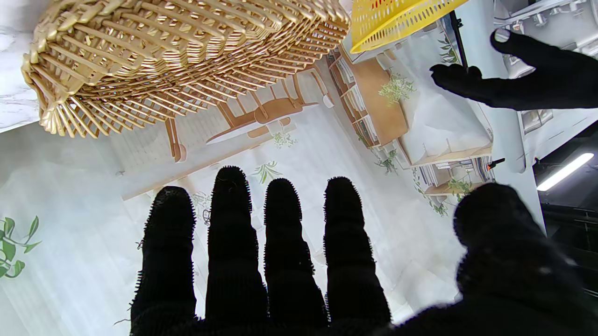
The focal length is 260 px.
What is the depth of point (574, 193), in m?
3.334
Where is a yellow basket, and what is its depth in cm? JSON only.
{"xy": [387, 20], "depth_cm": 31.8}
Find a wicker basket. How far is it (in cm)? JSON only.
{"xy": [133, 62], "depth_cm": 16.2}
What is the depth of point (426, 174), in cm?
113.8
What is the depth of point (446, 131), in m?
1.138
